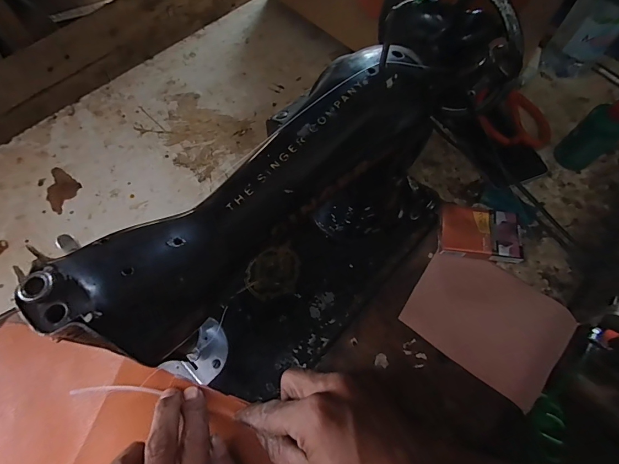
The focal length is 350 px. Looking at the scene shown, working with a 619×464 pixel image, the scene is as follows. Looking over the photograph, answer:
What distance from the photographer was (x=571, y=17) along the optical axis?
40.9 centimetres

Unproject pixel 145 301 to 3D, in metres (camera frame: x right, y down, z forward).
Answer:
(-0.082, 0.034, 0.186)

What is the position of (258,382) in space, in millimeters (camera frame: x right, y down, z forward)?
(-44, 134, 330)

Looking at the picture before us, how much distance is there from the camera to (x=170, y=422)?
0.288 metres

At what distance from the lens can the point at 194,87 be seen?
46.2 centimetres

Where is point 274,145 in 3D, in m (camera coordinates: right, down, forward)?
(-0.021, -0.054, 0.218)

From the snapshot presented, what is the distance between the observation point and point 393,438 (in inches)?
9.71

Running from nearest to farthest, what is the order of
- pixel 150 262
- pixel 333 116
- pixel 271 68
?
pixel 150 262 → pixel 333 116 → pixel 271 68

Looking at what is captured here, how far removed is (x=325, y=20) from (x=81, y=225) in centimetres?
37.8

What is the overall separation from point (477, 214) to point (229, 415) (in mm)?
305

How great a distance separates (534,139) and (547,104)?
2.62 inches

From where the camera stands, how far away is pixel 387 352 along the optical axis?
1.098ft

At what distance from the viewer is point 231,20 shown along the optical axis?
1.671ft

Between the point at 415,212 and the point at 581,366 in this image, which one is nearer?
the point at 415,212

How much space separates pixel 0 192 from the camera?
1.321ft

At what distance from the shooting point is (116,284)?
0.176 m

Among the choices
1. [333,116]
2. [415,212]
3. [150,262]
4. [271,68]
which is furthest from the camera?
[271,68]

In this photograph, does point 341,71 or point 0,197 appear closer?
point 341,71

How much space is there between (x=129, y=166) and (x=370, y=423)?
36.5cm

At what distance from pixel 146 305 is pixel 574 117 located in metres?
0.532

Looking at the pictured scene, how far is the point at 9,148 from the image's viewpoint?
16.77 inches

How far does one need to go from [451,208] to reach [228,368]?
27.5 centimetres

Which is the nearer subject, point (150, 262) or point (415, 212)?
point (150, 262)
